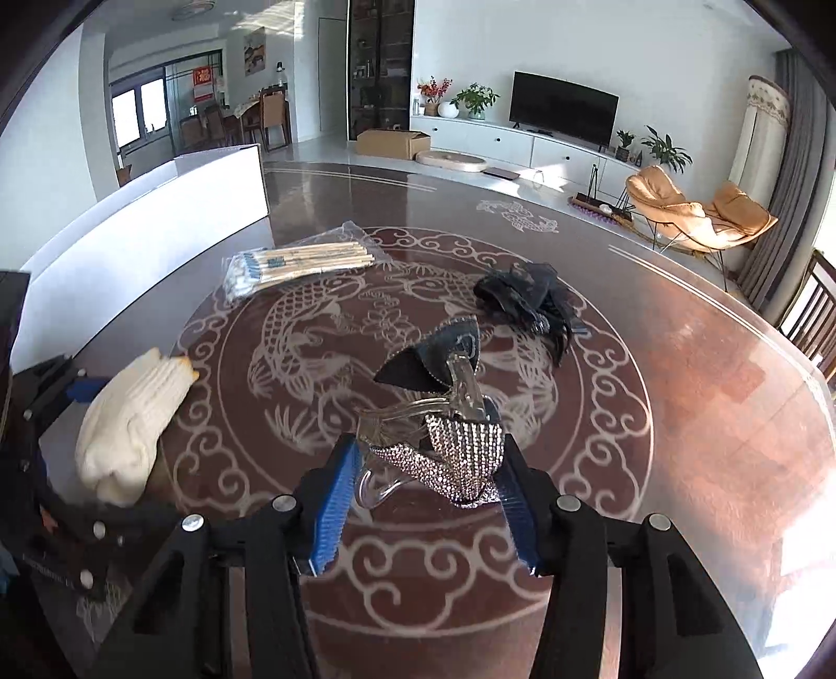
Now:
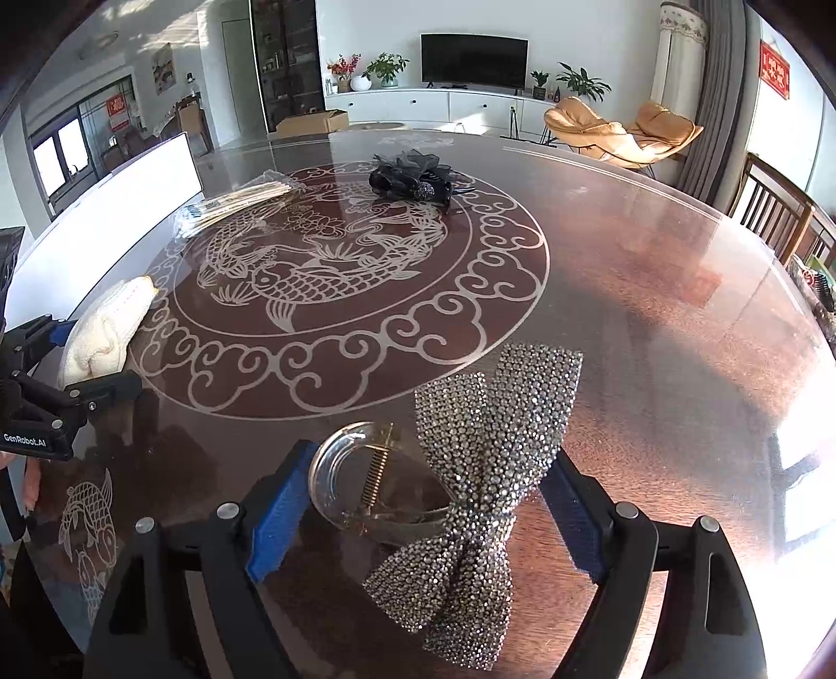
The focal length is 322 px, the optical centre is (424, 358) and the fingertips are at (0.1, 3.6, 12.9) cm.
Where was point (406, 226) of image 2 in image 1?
[512, 377]
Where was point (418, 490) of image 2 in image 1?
out of view
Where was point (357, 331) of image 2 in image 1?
[446, 541]
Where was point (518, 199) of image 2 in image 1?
[629, 345]
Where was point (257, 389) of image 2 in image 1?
[325, 585]
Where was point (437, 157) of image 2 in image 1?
[553, 269]
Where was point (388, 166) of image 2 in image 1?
[503, 282]
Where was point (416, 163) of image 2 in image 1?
[532, 277]
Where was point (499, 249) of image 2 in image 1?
[607, 436]
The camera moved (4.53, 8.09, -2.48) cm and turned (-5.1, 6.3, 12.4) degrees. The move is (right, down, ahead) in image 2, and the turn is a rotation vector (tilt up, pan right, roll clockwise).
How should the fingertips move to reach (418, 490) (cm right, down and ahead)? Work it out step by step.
Match in image 1: out of view, so can't triangulate
Estimated depth ≈ 11.1 cm
Right of the camera ≈ -0.2 cm
Down from the camera ≈ 4.8 cm
Offset = (right, down, depth) − fingertips = (-0.2, 4.8, 11.1) − (0.1, 3.6, 12.9) = (-0.3, 1.2, -1.8) cm
Between the fingers? yes
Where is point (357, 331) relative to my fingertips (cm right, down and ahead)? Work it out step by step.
Match in image 1: (446, 541)
Lens distortion: too large to triangulate
Estimated depth ≈ 15.8 cm
Right of the camera = (x − centre x) × depth ÷ focal length = (357 − 424) × 15.8 ÷ 322 = -3.3 cm
Down from the camera = (y − centre y) × depth ÷ focal length = (331 − 358) × 15.8 ÷ 322 = -1.3 cm
Offset = (right, down, depth) − fingertips = (-3.3, -1.3, 15.8) − (0.1, 3.6, 12.9) = (-3.4, -4.9, 2.9) cm
Between the fingers? no
